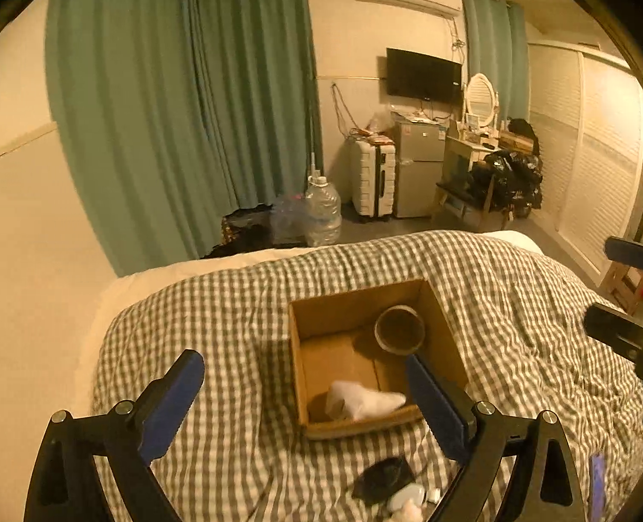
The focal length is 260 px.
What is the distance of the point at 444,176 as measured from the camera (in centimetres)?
199.0

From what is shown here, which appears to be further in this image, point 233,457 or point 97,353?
point 97,353

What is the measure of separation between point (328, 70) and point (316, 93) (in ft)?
0.73

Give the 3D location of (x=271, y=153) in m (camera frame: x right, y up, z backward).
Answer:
(-0.408, 0.922, -2.068)

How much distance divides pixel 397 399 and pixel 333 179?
2.13m

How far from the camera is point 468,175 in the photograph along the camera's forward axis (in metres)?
1.56

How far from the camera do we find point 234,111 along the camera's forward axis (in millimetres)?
1792

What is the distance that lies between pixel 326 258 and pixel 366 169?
4.679 feet

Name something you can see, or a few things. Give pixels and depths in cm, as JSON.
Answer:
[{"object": "tape roll", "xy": [399, 328], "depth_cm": 43.9}, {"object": "box", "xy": [296, 373], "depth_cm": 29.6}, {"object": "checked bed", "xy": [229, 328], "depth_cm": 41.1}]

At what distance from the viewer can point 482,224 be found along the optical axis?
140.7 cm

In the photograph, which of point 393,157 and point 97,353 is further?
point 393,157

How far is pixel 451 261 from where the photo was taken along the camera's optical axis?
47.9 centimetres

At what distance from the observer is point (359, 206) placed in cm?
196.9

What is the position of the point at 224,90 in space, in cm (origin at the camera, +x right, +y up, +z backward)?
(-73.9, 139.0, -167.7)

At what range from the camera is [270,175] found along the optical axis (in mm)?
2179

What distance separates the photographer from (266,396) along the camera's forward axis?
0.36 metres

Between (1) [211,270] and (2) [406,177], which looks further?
(2) [406,177]

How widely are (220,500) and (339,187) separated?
7.565ft
